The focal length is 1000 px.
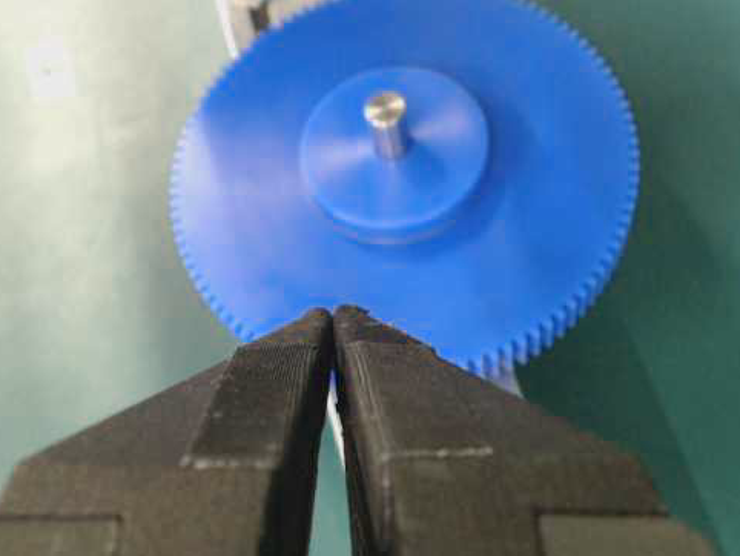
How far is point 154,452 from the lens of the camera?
0.269 ft

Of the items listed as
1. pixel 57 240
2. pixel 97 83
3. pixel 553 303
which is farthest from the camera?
pixel 97 83

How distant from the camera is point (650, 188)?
35.8cm

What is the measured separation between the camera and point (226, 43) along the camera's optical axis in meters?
0.416

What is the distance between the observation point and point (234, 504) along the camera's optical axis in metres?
0.073

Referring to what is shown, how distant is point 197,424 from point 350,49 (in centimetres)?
26.2

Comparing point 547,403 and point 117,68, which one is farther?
point 117,68

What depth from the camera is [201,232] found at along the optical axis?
1.023 ft

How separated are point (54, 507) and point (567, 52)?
28.1cm

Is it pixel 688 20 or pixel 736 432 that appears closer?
pixel 736 432

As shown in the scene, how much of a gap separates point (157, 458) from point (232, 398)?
2.1 centimetres

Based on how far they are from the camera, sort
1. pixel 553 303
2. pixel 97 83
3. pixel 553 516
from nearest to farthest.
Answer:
pixel 553 516, pixel 553 303, pixel 97 83

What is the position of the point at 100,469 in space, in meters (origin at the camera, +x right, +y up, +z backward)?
(-0.021, -0.015, -0.077)

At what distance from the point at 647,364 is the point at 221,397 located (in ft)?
0.825

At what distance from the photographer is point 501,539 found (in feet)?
0.230

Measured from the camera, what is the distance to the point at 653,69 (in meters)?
0.380

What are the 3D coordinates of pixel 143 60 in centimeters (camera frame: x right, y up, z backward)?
(-9.5, 9.1, -41.8)

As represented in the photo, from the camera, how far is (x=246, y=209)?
0.314 metres

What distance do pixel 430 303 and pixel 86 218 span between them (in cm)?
16.1

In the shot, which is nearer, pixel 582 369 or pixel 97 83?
pixel 582 369

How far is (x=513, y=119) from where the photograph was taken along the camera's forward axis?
12.44 inches

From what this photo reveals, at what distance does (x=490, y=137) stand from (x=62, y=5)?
0.743ft

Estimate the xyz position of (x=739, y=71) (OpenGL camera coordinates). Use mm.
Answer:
(137, 76, -375)
